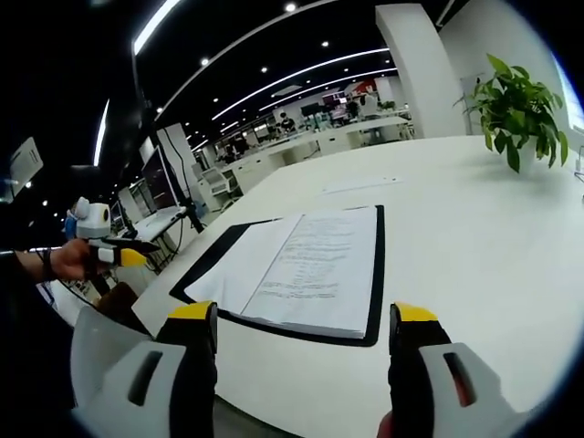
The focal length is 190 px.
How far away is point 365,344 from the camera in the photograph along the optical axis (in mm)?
177

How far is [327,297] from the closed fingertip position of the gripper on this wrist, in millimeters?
129

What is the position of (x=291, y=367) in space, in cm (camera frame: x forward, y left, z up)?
(18.0, 0.9, -16.9)

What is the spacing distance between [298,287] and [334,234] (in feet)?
0.456

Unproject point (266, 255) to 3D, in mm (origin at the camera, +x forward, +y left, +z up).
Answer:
(393, 67, -68)

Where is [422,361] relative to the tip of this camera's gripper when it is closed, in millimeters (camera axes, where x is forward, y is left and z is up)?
(-64, -57, -6)

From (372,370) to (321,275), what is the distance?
0.166 m

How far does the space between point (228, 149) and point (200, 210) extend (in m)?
2.176

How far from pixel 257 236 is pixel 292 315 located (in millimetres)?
289

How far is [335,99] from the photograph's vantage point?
4.317m

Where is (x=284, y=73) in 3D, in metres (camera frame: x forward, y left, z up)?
(4.011, 0.404, 4.001)

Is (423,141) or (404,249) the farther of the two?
(423,141)

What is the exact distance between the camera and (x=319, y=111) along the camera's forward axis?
494.0 centimetres

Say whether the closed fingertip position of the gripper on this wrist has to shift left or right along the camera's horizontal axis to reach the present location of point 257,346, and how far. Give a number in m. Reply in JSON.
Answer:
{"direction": "left", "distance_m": 0.060}

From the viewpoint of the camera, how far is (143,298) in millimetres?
417

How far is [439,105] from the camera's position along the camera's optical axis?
1722mm

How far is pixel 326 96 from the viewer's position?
432.9cm

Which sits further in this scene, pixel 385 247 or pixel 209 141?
pixel 209 141

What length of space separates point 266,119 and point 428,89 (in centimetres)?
484.1

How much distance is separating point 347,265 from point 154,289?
558 mm

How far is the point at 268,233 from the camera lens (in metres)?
0.484

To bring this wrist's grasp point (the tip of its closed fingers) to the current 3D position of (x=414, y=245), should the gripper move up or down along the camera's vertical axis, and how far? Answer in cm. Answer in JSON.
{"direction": "up", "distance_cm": 2.6}

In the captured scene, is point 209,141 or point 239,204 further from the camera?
point 209,141

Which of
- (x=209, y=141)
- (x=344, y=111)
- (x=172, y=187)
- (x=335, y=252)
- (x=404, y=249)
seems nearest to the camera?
(x=404, y=249)

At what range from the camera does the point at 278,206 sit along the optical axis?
0.642 m

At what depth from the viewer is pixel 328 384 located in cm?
14.8

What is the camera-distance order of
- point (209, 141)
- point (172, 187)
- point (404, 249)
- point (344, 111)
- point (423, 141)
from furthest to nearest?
1. point (209, 141)
2. point (344, 111)
3. point (423, 141)
4. point (172, 187)
5. point (404, 249)
